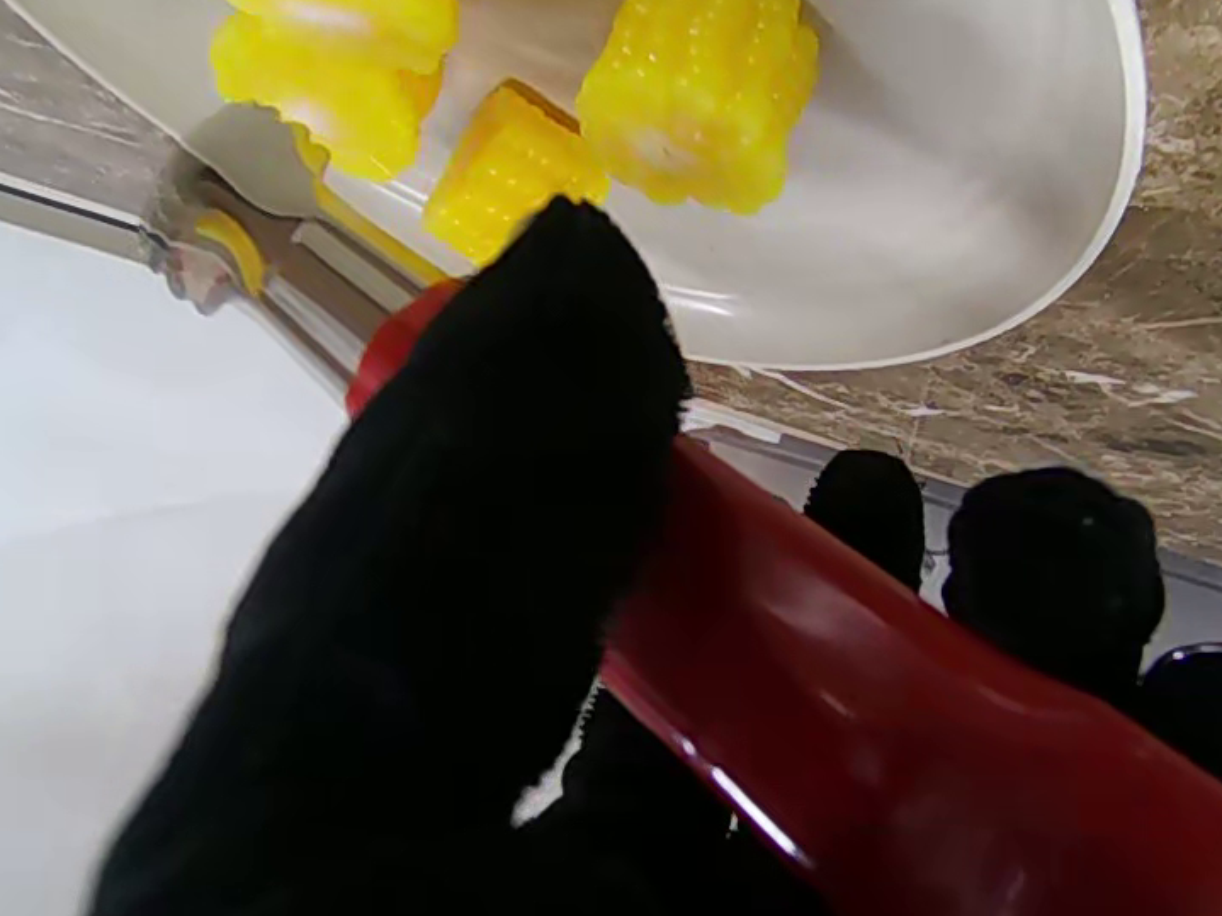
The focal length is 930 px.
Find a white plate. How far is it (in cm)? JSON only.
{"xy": [964, 163], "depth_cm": 21.2}
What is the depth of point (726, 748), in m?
0.090
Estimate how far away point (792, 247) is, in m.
0.263
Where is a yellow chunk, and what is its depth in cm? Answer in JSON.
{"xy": [701, 82], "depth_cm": 17.7}
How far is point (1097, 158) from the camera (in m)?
0.171
